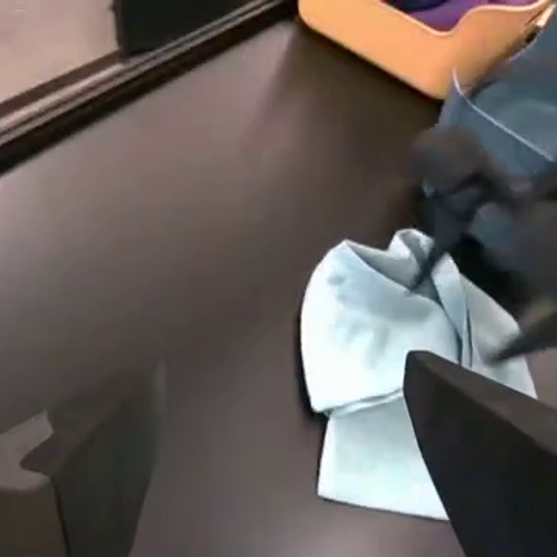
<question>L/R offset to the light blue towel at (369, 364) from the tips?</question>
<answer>Right: 3.1 in.</answer>
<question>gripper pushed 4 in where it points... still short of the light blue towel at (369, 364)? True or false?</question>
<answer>True.</answer>
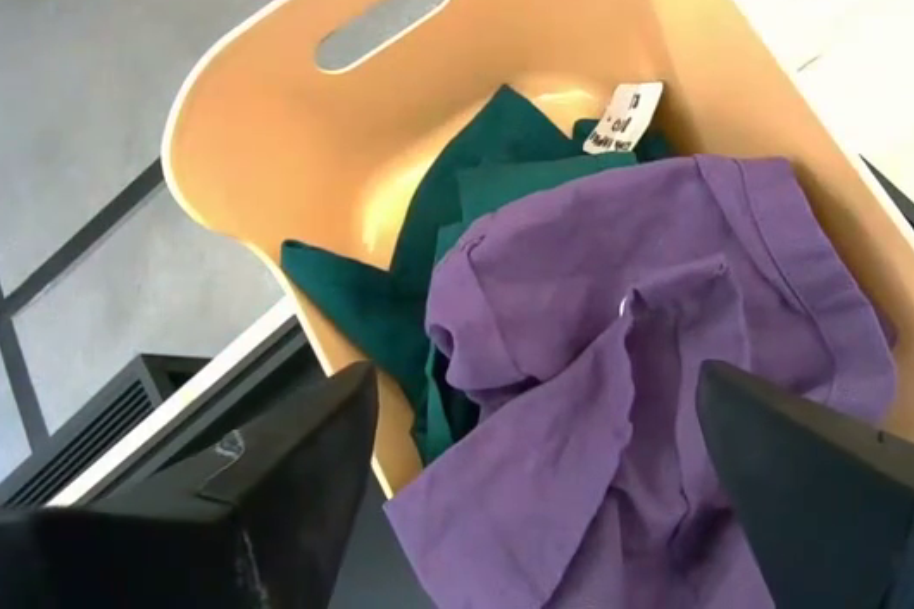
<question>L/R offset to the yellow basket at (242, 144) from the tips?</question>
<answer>Left: 4.3 in.</answer>
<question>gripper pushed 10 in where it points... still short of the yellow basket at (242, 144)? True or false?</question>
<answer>False.</answer>
